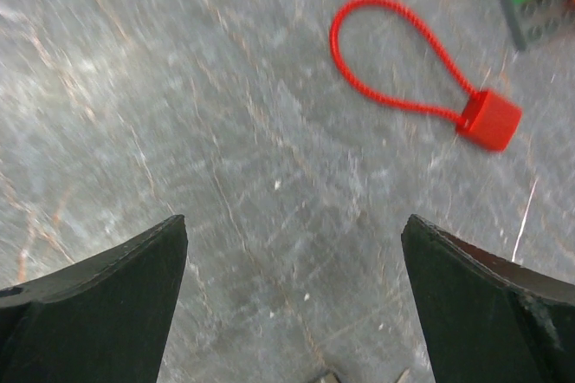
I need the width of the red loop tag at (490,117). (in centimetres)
The red loop tag at (490,117): about 3.5 cm.

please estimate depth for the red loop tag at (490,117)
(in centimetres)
The red loop tag at (490,117) sits about 24.2 cm away.

